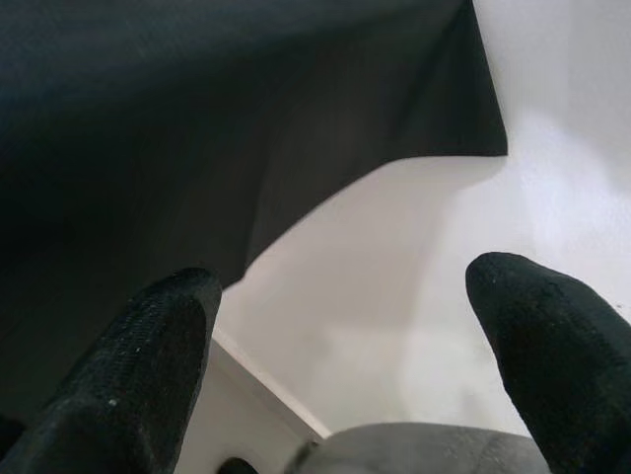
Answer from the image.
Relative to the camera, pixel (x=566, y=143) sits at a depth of 28cm.
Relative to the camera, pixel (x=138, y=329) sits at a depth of 7cm.
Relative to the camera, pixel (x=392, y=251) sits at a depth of 40cm.
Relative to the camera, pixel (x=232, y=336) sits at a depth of 67cm.
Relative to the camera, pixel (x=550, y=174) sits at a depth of 30cm.
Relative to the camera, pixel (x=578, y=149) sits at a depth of 28cm.
